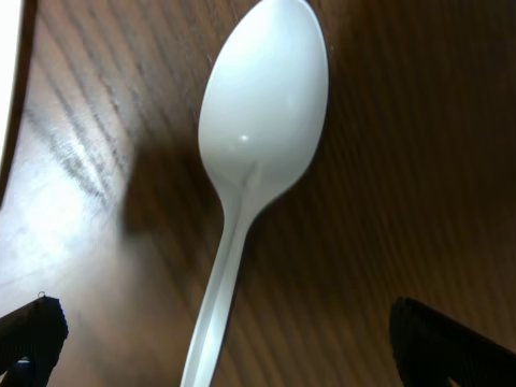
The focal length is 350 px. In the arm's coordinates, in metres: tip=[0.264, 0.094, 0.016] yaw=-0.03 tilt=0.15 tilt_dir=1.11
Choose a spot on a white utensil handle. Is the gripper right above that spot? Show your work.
White utensil handle: pixel (212, 320)
Going straight down, the gripper lands at: (214, 262)
Offset right in the image ≈ 0.000 m
Offset up in the image ≈ -0.024 m
Image right, in the arm's axes = (cos(yaw), sin(yaw)) = (cos(-0.03), sin(-0.03)) = (1.000, -0.030)
Image up, in the arm's axes = (-sin(yaw), cos(yaw)) = (0.030, 1.000)
Move = offset right * image right + offset up * image up = 0.000 * (1.000, -0.030) + (-0.024) * (0.030, 1.000) = (-0.001, -0.024) m
Target = tip + move = (0.264, 0.094) + (-0.001, -0.024) = (0.263, 0.070) m
Distance to move = sqrt((-0.001)^2 + (-0.024)^2) = 0.024 m
Lined up (within 0.02 m)? 0.024 >= 0.02, so no
